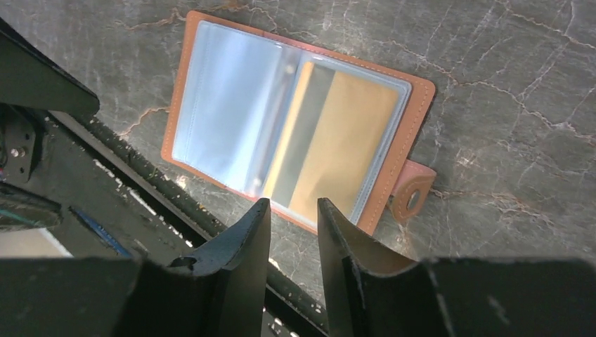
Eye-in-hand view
Seen from the camera, the point at <100, 128> lies at a depth of 0.274 m.
The point at <510, 201> sits 0.147 m from the camera.
Along the optical axis, the point at <89, 42> lies beyond the point at <455, 170> by 0.090 m.
The distance from the camera to the point at <547, 54> is 0.131 m.
Looking through the camera, the point at <237, 300> is about 0.067 m away.
